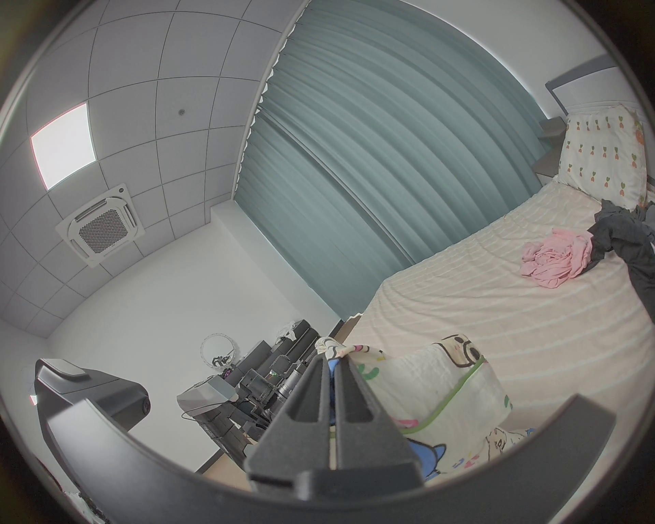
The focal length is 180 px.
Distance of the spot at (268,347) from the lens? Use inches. 86.9
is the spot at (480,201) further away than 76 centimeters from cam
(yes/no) Yes
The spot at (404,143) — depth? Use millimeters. 1168
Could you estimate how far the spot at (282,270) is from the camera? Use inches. 110.2
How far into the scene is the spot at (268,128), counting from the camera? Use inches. 68.8
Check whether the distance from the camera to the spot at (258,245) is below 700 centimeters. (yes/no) Yes
